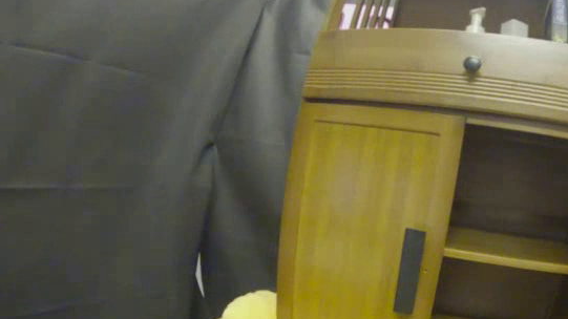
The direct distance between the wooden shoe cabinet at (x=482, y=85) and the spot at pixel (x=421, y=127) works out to 10.9 cm.
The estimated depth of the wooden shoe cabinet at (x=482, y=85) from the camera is 38.4 cm.
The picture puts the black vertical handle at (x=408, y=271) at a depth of 40.8 cm.
